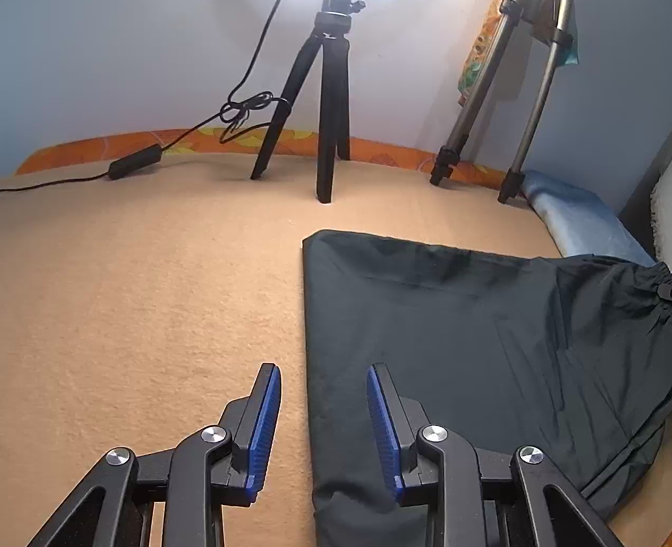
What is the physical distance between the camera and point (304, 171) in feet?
1.064

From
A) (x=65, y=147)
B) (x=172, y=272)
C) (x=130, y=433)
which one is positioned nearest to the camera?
(x=130, y=433)

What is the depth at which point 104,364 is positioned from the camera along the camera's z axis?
0.522 ft

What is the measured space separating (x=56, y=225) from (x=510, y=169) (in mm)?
501

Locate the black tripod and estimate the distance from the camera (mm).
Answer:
(325, 110), 239 mm

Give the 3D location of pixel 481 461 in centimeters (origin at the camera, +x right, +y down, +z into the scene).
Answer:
(3.9, 4.9, 6.9)

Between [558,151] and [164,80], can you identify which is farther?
[558,151]

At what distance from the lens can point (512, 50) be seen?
0.301m

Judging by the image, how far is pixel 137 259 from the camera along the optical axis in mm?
214

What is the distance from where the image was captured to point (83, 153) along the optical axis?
301mm

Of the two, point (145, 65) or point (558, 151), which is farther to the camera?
point (558, 151)

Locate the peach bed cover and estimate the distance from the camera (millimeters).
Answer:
(108, 307), 184 millimeters

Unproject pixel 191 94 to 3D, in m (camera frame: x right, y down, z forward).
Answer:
(-0.162, -0.205, 0.305)

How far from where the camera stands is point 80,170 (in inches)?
11.04

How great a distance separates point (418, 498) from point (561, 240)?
1.224 ft

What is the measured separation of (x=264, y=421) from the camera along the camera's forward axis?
0.084 m

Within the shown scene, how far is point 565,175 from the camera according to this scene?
429 millimetres

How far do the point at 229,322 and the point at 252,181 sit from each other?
156 millimetres

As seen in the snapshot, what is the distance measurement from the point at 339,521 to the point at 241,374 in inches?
3.86
